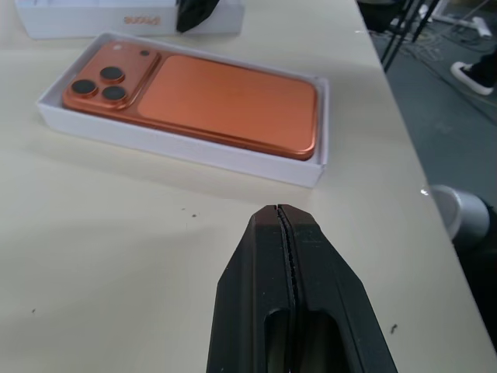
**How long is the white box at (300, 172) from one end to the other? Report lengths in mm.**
I'd guess 174 millimetres.

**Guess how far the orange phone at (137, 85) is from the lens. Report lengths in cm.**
About 18.8 centimetres from the camera.

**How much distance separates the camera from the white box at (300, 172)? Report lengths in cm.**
About 17.9 centimetres from the camera.

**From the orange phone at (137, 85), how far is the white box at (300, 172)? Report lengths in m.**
Best guess: 0.114 metres.

